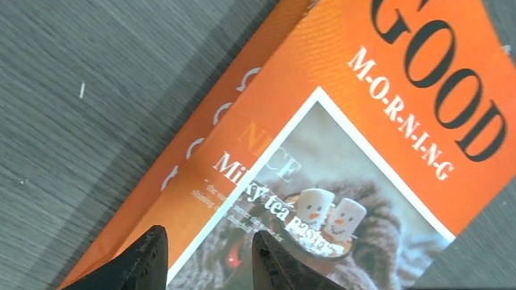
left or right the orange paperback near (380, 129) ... Right
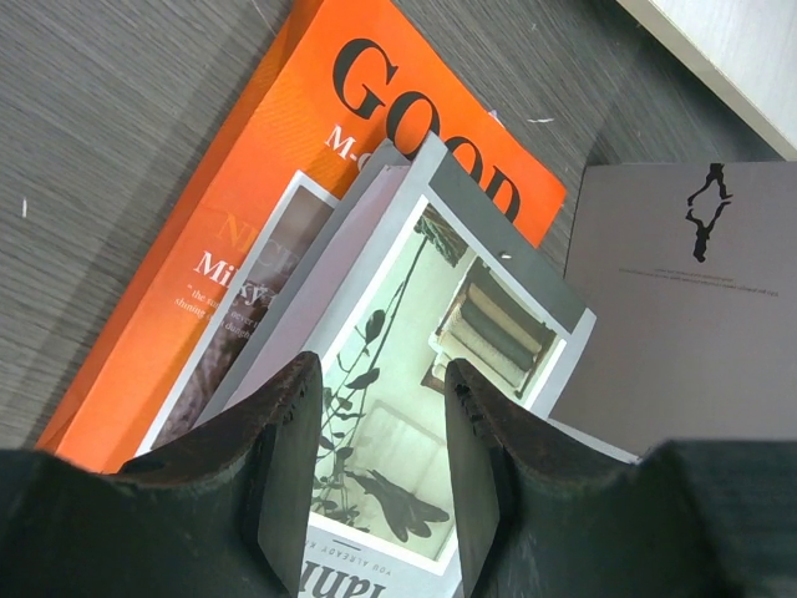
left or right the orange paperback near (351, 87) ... Left
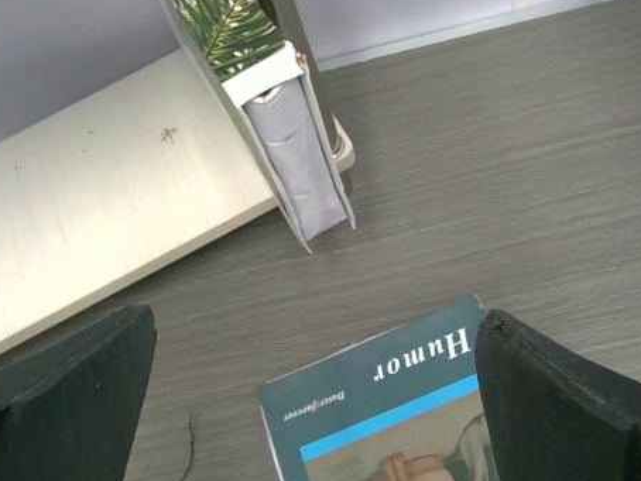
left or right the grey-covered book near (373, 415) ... Right
